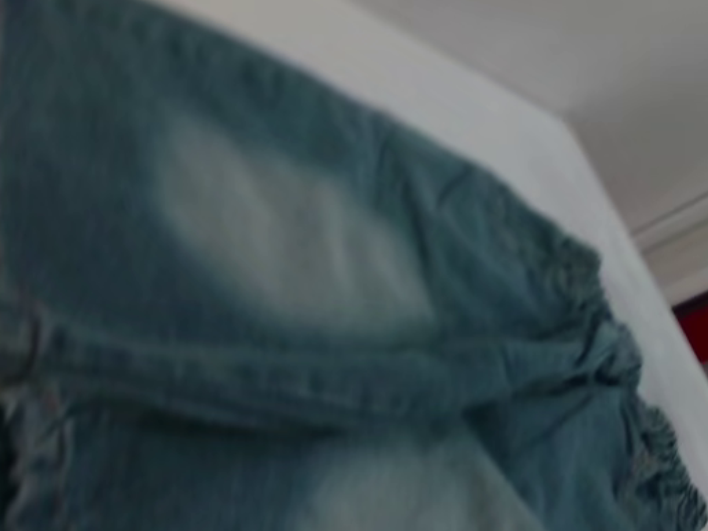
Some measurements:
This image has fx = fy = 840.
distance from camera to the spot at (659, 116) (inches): 40.3
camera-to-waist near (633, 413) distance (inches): 21.1
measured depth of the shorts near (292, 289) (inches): 13.6
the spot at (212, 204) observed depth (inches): 13.2
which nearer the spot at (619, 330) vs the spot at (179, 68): spot at (179, 68)
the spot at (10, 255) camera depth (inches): 9.7
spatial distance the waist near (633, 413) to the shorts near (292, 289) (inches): 11.5
